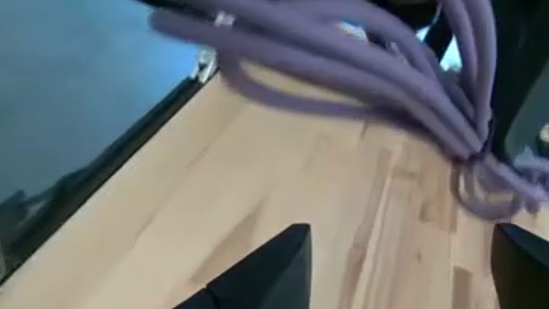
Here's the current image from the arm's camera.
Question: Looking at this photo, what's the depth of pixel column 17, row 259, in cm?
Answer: Looks like 36.4cm.

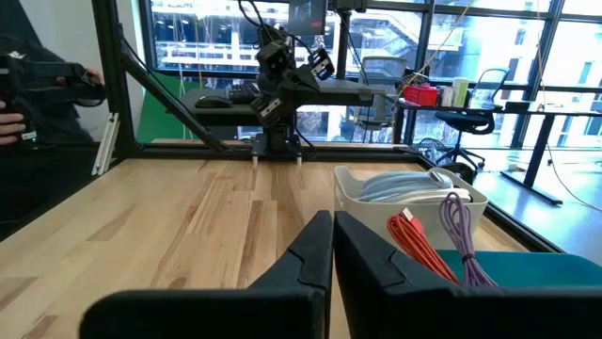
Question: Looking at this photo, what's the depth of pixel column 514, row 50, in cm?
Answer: Looks like 355.4cm.

